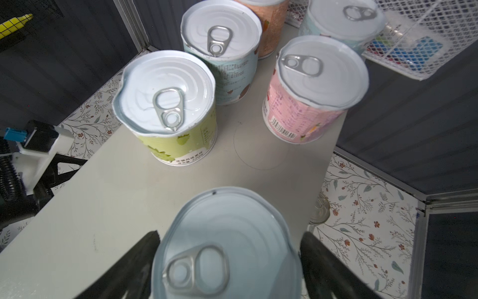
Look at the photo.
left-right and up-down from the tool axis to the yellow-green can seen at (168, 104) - Left: 0.042 m, then up: 0.059 m
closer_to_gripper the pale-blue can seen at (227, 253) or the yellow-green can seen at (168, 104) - The pale-blue can
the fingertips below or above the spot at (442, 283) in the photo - Above
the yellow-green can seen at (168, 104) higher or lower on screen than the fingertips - Higher
